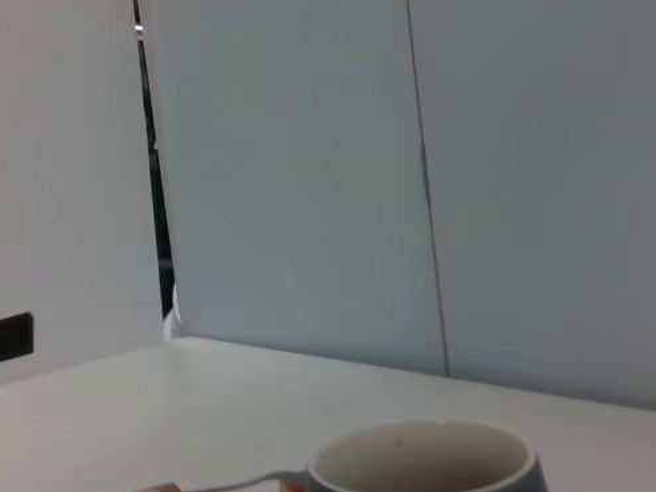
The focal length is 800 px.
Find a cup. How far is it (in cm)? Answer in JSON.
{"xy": [407, 460], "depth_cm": 31.3}
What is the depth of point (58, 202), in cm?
90.9
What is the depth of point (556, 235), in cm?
62.1
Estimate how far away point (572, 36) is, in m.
0.59
